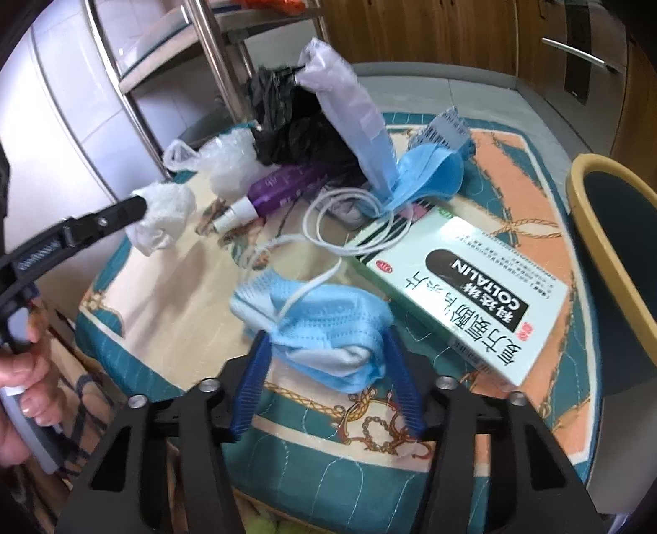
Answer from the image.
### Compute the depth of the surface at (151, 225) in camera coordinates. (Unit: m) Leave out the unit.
0.145

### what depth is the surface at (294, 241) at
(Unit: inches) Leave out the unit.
7.8

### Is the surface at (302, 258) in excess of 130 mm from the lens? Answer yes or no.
Yes

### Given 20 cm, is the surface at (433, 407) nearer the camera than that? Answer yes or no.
Yes

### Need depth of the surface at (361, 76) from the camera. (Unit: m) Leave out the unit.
1.282

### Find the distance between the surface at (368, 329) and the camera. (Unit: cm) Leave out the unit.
10.9

